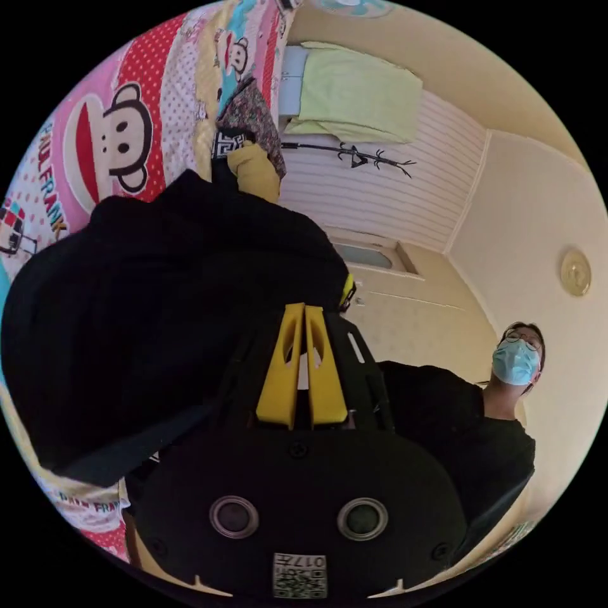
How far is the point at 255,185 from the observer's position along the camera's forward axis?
1.387ft

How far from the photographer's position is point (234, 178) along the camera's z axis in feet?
1.257

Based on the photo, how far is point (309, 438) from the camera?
4.9 centimetres

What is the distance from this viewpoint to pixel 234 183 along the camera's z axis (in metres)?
0.390

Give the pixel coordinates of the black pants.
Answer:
(158, 304)

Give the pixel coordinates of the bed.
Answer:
(95,145)

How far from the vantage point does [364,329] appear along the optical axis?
124.6cm

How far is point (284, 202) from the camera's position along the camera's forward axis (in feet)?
6.728
